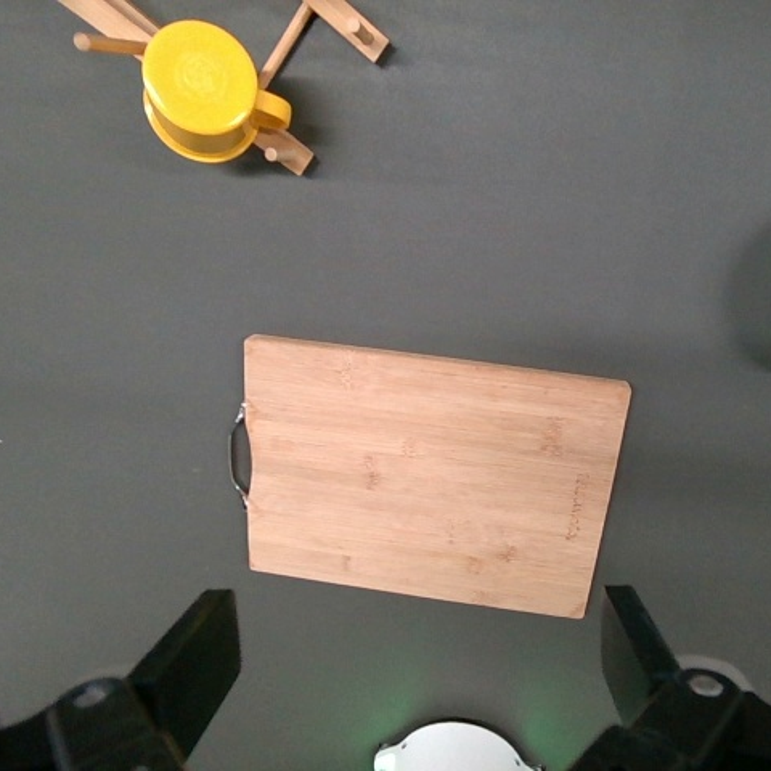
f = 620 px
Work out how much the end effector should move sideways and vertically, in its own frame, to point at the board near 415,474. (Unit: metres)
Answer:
left 0.032 and down 0.046
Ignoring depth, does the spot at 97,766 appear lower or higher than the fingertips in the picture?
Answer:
lower
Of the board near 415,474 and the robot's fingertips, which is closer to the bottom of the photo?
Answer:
the robot's fingertips
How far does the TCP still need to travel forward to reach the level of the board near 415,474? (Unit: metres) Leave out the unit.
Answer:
0.393
